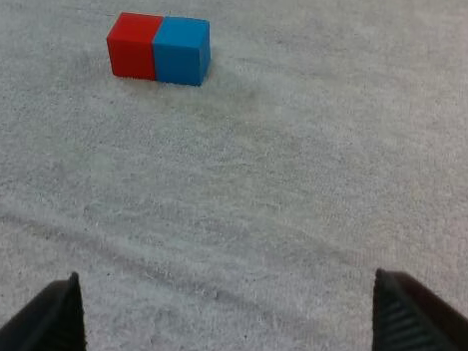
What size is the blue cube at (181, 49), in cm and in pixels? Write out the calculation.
True size ≈ 5.6 cm
Edge pixels: (181, 17), (181, 83)
Size in the image = 83 - 17 = 66 px
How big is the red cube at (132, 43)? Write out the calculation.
True size ≈ 5.4 cm
Edge pixels: (128, 76), (136, 13)
Size in the image = sqrt((136 - 128)^2 + (76 - 13)^2) = 64 px
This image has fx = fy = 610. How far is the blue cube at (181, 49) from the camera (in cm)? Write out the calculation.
Distance = focal length * true size / size in the image = 610 * 5.6 / 66 = 51.8 cm
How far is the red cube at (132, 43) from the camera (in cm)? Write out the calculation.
Distance = focal length * true size / size in the image = 610 * 5.4 / 64 = 51.5 cm
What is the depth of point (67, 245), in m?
0.405
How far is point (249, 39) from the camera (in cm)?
56.3
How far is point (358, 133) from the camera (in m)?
0.470
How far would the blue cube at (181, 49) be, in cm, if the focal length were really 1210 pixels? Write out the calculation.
Distance = focal length * true size / size in the image = 1210 * 5.6 / 66 = 102.7 cm
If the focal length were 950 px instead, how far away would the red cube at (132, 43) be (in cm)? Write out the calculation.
Distance = focal length * true size / size in the image = 950 * 5.4 / 64 = 80.2 cm
